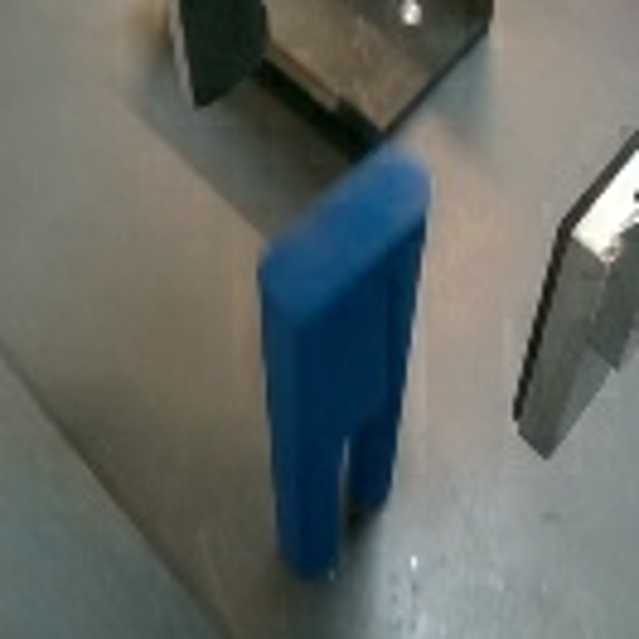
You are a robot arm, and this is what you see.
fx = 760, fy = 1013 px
(1) Pick the nearer of the point at (7, 457) and the point at (476, 428).
Solution: The point at (7, 457).
(2) Who's farther from the camera here, the point at (317, 31) or the point at (355, 413)?
Solution: The point at (317, 31).
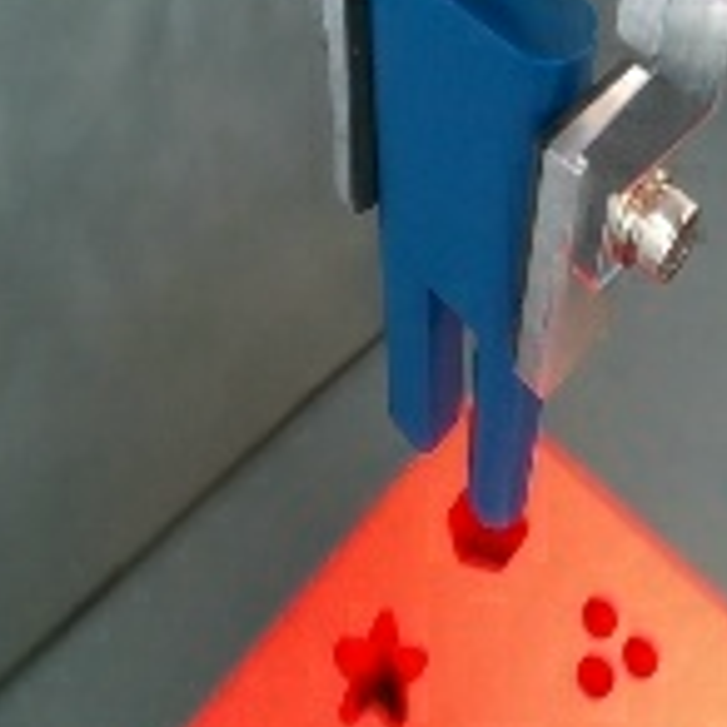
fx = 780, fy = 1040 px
(3) Pick the nearer of the point at (231, 336) and the point at (719, 266).
Solution: The point at (231, 336).
(4) Who's farther from the camera here, the point at (321, 619) or the point at (286, 400)?
Solution: The point at (286, 400).
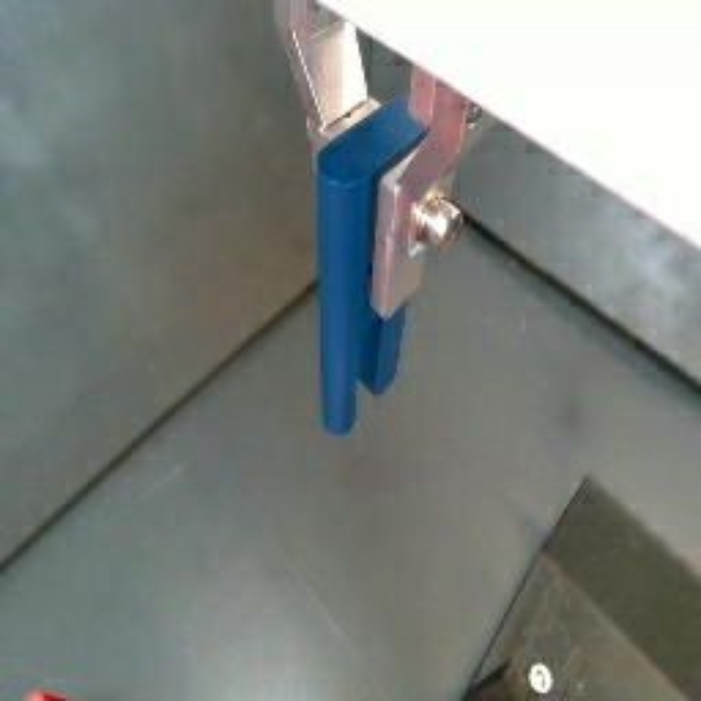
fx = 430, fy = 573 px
(5) Pick the nearer of the point at (297, 308) and the point at (420, 650).
Solution: The point at (420, 650).
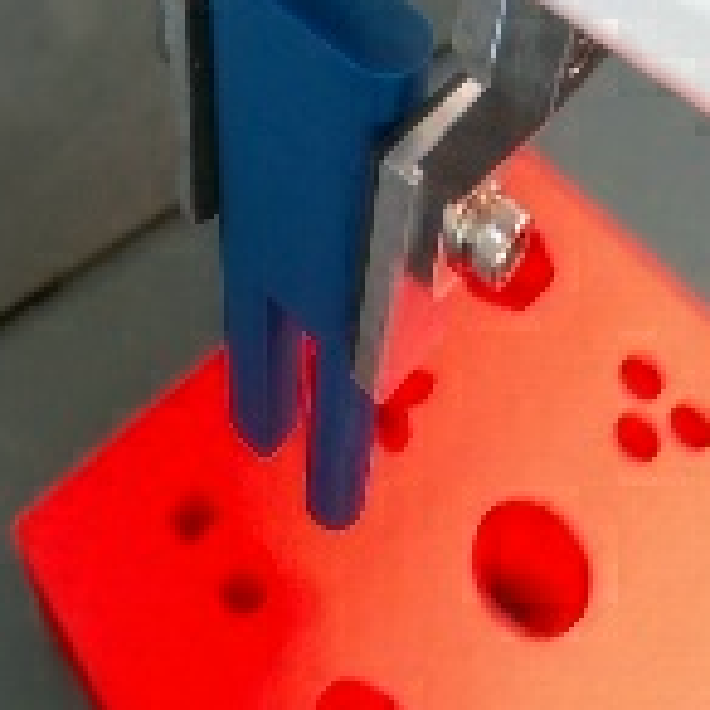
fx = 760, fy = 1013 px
(6) Pick the nearer of the point at (430, 250) and the point at (702, 503).
Solution: The point at (430, 250).
